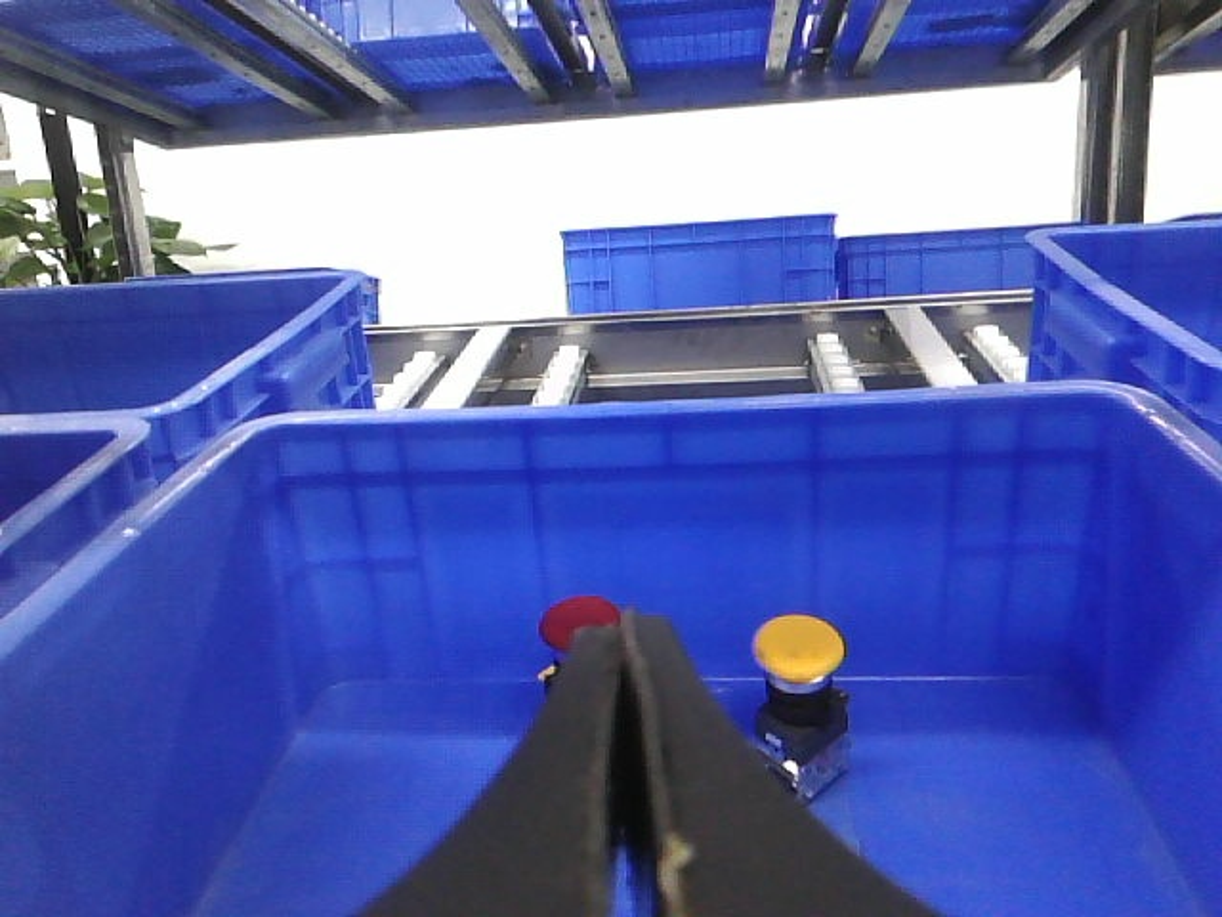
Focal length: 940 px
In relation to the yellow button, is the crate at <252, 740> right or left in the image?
left

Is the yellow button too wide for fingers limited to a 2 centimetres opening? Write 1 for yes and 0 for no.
1

